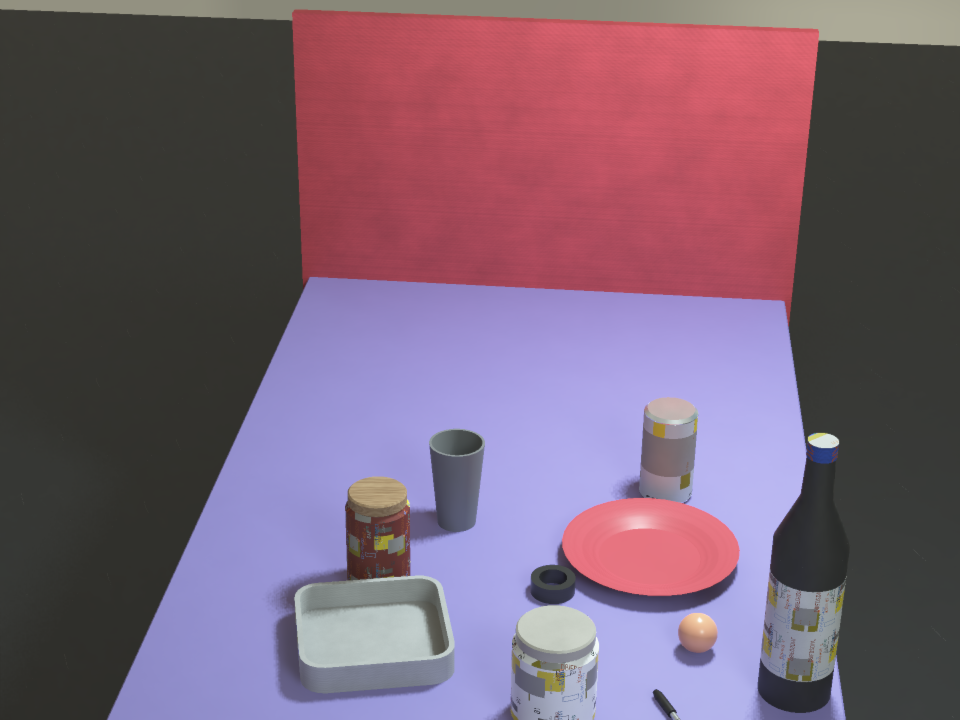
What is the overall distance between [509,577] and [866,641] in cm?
118.3

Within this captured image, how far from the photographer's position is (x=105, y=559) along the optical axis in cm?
313.0

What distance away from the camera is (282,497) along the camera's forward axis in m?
2.111

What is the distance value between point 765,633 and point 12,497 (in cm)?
198.7

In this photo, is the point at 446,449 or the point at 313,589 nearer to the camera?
the point at 313,589

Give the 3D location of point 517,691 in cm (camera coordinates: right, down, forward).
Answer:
(3.8, 33.2, 170.1)

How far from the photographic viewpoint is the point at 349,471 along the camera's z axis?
85.38 inches

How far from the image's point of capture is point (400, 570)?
1913mm

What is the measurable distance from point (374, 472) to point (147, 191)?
279.5 cm

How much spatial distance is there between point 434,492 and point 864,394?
6.312ft

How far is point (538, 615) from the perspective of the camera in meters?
1.710

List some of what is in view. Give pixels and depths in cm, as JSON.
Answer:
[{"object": "cup", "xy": [456, 477], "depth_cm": 200.2}]

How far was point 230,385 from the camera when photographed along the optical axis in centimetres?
374.4

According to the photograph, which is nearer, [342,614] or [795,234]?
[342,614]

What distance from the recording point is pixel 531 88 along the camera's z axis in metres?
2.528

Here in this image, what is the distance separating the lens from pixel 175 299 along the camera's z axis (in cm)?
413.9

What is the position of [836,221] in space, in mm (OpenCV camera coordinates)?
(972, -378, 4631)

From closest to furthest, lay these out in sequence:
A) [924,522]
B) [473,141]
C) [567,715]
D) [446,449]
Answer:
[567,715] < [446,449] < [473,141] < [924,522]
